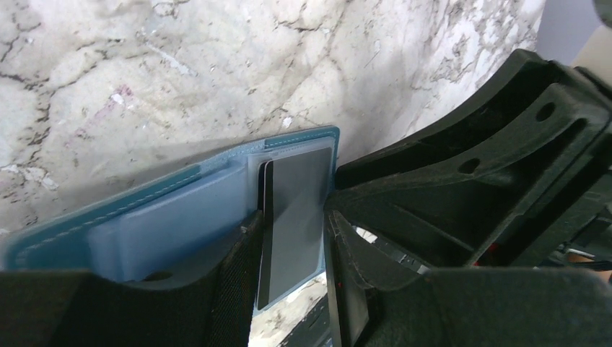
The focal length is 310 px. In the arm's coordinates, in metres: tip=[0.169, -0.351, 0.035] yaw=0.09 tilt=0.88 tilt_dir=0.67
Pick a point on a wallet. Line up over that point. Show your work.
Wallet: pixel (126, 236)
Spot straight below the gripper: (272, 204)
Offset right in the image ≈ -0.067 m
Offset up in the image ≈ 0.015 m (measured parallel to the ground, though from here the point appears below the landing spot)
Image right, in the arm's axes = (cos(yaw), sin(yaw)) = (cos(0.09), sin(0.09)) = (0.996, 0.090)
Image up, in the arm's axes = (-sin(yaw), cos(yaw)) = (-0.090, 0.996)
Move = offset right × image right + offset up × image up = -0.067 × (0.996, 0.090) + 0.015 × (-0.090, 0.996) = (-0.068, 0.009) m
Target = tip + move = (0.169, -0.351) + (-0.068, 0.009) = (0.101, -0.342) m
Distance to move = √((-0.068)² + 0.009²) = 0.069 m
Lined up to begin with (within 0.02 m)? 0.069 ≥ 0.02, so no
